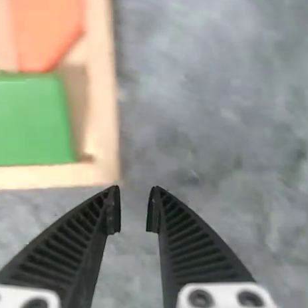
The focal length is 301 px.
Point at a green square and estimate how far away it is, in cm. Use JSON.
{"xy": [18, 118], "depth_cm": 11.9}
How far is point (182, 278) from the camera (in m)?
0.08
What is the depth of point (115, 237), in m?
0.15
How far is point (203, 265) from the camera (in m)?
0.09
